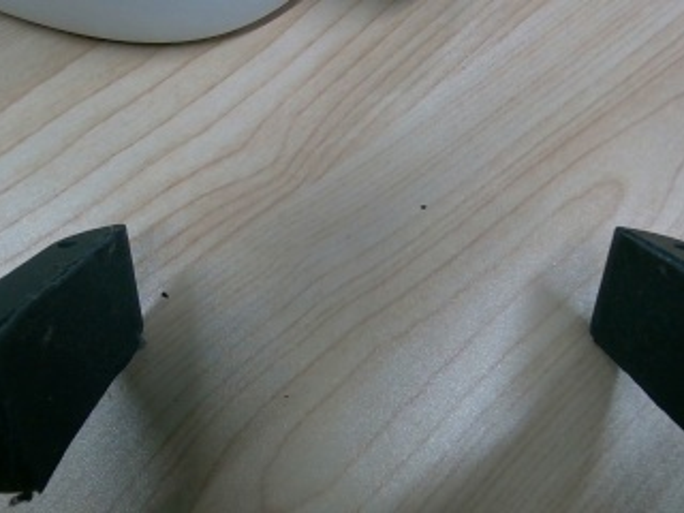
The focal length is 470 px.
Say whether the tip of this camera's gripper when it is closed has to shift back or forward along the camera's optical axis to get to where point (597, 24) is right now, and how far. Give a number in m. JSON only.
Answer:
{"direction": "forward", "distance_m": 0.020}

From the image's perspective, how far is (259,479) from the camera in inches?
3.34

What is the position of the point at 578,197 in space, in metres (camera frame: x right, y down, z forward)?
(0.056, -0.014, 0.110)

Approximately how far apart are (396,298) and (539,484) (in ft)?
0.143

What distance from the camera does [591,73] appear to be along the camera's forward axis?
124 millimetres

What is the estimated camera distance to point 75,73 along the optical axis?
11.9cm

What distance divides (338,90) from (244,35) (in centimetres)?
3.2

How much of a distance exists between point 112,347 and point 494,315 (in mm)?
74

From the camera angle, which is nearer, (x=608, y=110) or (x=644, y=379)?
(x=644, y=379)

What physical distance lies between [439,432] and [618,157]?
8.0 centimetres

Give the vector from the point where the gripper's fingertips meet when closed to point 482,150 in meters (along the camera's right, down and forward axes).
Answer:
(0.026, -0.028, 0.002)

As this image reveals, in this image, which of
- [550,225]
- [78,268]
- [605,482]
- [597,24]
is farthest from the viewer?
[597,24]

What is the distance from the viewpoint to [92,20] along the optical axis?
0.118 metres

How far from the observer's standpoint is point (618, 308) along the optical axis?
0.265ft

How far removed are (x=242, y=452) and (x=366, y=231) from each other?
5.2 centimetres

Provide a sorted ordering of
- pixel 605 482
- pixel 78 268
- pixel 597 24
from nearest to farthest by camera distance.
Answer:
pixel 78 268, pixel 605 482, pixel 597 24

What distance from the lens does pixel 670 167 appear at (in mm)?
114

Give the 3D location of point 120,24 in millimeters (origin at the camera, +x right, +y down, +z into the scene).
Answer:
(-57, -60, 118)

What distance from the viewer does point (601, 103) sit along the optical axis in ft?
0.396

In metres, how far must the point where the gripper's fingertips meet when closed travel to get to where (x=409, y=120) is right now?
0.038

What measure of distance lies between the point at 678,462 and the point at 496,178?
67 millimetres

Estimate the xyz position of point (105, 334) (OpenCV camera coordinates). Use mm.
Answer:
(-37, 12, 73)

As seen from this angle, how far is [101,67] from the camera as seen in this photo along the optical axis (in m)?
0.120

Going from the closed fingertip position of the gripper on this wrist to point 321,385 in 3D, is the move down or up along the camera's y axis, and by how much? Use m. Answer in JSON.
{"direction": "down", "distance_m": 0.024}

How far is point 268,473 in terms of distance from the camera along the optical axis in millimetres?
85

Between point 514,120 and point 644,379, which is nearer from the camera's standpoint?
point 644,379

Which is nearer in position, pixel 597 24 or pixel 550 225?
pixel 550 225
